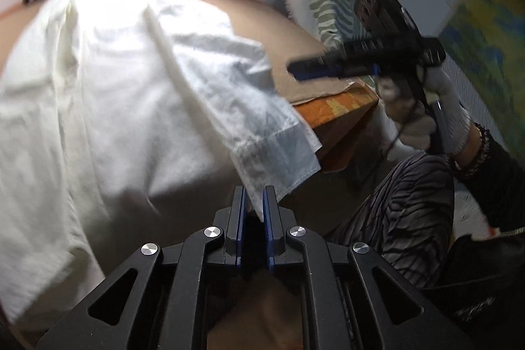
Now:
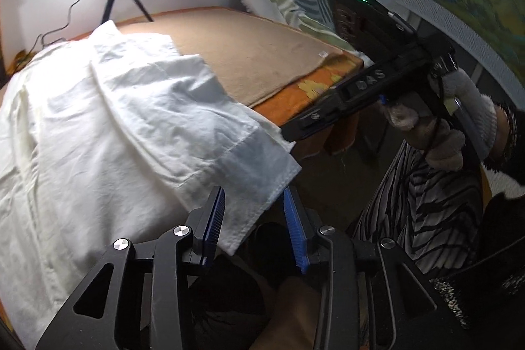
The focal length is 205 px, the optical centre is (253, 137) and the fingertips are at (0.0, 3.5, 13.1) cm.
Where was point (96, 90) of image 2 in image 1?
[153, 38]
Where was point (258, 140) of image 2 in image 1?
[295, 135]
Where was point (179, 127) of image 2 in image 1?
[239, 100]
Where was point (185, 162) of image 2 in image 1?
[240, 131]
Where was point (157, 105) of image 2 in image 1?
[219, 73]
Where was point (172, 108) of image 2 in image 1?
[233, 81]
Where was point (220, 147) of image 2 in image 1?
[268, 129]
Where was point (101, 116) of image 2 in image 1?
[156, 63]
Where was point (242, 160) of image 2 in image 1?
[281, 146]
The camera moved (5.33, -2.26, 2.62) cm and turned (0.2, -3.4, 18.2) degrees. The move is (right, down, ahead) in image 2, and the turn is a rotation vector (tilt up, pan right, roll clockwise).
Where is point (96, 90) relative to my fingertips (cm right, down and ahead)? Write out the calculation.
Match in image 1: (153, 38)
Lens distortion: too large to triangulate
Depth by eye ≈ 21.0 cm
Right of the camera ≈ -20.9 cm
Down from the camera ≈ -6.3 cm
From the fingertips = (right, down, depth) - fingertips = (-20.9, -6.3, 21.0) - (0.0, 3.5, 13.1) = (-20.9, -9.8, 7.9) cm
Between the fingers? no
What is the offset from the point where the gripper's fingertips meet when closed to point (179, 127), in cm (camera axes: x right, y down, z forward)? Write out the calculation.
Match in image 1: (239, 100)
Lens distortion: small
Without the rotation = (239, 100) rotated by (-0.2, 3.4, -18.2) degrees = (240, 105)
Shift in x = 240 - 179 = 61 px
Pixels from centre = 240 - 253 = -13 px
Depth = (focal length * move right - pixels from centre * move ahead) / shift = (205 * 5.33 - (-13) * 2.62) / 61 = (1092.65 - (-34.06)) / 61 = 1126.71 / 61 = 18.5 cm
Right of the camera ≈ -6.9 cm
Down from the camera ≈ -1.0 cm
From the fingertips = (right, down, depth) - fingertips = (-6.9, -1.0, 18.5) - (0.0, 3.5, 13.1) = (-6.9, -4.5, 5.4) cm
Between the fingers? no
